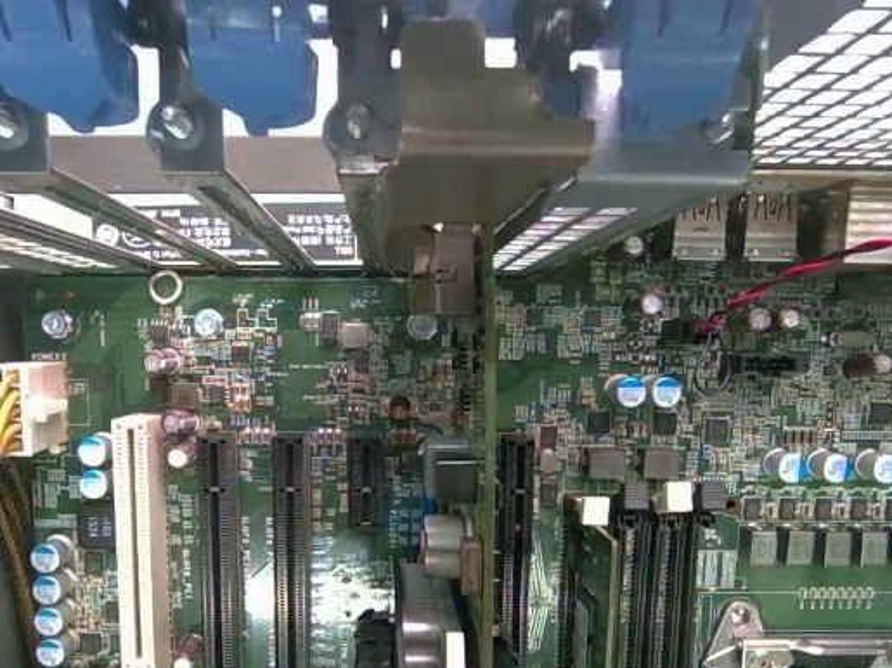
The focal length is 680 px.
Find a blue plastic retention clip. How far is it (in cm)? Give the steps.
Pixel: (252, 61)
Edges: (193, 67), (316, 67)
Span in the image = 316 - 193 = 123 px
Physical span ≈ 1.2 cm
Depth = focal length · physical span / span in the image = 680 · 1.2 / 123 = 6.6 cm
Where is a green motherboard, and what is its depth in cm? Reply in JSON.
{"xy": [355, 435], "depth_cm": 18.6}
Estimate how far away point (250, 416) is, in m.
0.189
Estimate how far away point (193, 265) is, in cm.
17.9
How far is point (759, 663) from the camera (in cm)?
19.3
